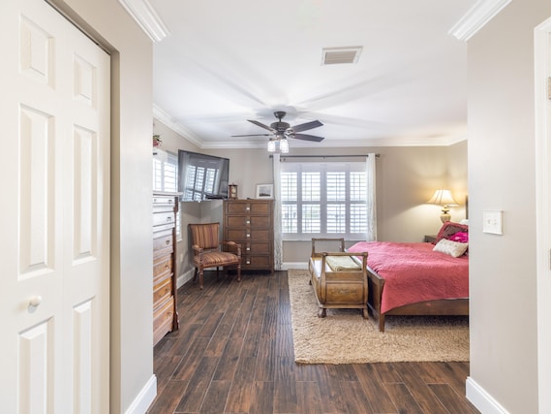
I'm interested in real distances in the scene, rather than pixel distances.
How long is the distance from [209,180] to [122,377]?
3.56 metres

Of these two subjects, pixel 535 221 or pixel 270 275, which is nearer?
pixel 535 221

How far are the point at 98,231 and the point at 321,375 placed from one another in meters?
1.86

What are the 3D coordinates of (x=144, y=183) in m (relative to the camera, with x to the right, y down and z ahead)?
(-0.85, -0.15, 1.78)

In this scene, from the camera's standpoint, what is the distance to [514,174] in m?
1.43

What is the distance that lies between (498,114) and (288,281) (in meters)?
3.72

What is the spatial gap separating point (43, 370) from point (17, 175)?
0.77m

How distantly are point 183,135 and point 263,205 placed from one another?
1.85m

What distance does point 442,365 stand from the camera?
2.23 m

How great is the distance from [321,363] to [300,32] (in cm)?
259

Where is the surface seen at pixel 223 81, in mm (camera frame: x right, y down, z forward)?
(-531, -1278, 2787)

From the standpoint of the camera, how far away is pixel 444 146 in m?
5.28

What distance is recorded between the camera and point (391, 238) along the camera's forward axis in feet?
17.6

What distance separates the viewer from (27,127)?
1028 millimetres

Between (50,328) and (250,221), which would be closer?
(50,328)

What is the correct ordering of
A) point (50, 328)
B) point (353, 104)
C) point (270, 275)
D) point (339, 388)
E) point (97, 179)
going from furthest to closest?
1. point (270, 275)
2. point (353, 104)
3. point (339, 388)
4. point (97, 179)
5. point (50, 328)

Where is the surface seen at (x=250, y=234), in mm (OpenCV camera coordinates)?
(-465, 508, 5093)

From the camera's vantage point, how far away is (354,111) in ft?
12.1

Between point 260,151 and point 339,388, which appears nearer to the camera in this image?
point 339,388

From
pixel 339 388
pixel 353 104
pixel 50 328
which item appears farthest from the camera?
pixel 353 104

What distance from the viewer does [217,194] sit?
4968mm

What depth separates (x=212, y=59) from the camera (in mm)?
2371

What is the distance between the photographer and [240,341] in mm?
2609
